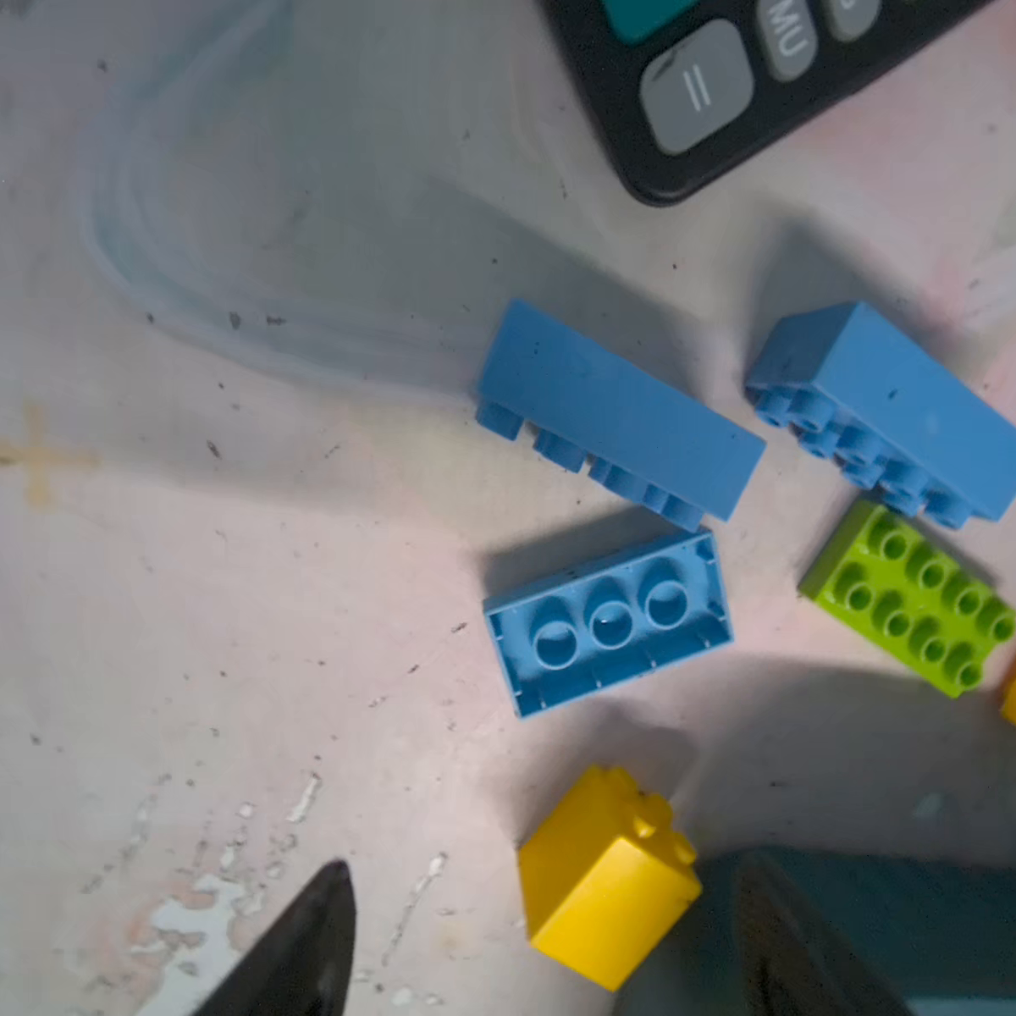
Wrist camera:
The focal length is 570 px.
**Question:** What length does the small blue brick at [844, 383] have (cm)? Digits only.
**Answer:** 7.1

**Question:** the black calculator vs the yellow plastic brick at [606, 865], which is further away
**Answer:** yellow plastic brick

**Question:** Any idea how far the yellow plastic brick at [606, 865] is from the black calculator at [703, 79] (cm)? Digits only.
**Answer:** 17.2

